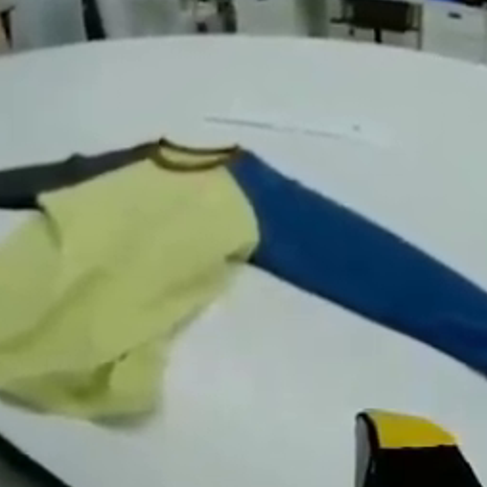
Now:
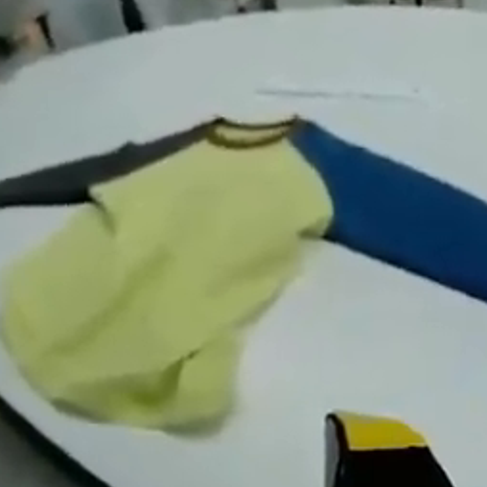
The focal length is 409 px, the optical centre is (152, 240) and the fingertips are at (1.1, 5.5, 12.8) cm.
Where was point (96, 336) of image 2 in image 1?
[37, 338]
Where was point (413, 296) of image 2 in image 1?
[327, 321]
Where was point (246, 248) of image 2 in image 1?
[177, 266]
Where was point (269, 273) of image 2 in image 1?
[196, 290]
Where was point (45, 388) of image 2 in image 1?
out of view
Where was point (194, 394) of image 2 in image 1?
[123, 393]
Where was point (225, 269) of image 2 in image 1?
[157, 284]
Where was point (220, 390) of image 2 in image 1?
[146, 391]
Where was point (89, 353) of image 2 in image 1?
[29, 352]
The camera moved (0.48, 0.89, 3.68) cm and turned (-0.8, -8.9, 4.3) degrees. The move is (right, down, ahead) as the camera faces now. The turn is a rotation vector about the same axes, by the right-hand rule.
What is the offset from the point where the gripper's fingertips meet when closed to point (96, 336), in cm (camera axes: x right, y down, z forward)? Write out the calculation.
In image 1: (37, 338)
Lens distortion: too large to triangulate
Estimated depth ≈ 34.8 cm
Right of the camera ≈ -4.9 cm
Down from the camera ≈ 8.4 cm
From the fingertips = (right, down, depth) - fingertips = (-4.9, 8.4, 34.8) - (1.1, 5.5, 12.8) = (-6.0, 2.9, 22.0) cm
Between the fingers? no
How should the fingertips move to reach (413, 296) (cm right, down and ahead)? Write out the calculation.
In image 1: (327, 321)
Lens distortion: too large to triangulate
Estimated depth ≈ 26.7 cm
Right of the camera ≈ 20.2 cm
Down from the camera ≈ 4.3 cm
From the fingertips = (right, down, depth) - fingertips = (20.2, 4.3, 26.7) - (1.1, 5.5, 12.8) = (19.1, -1.2, 13.9) cm
Between the fingers? no
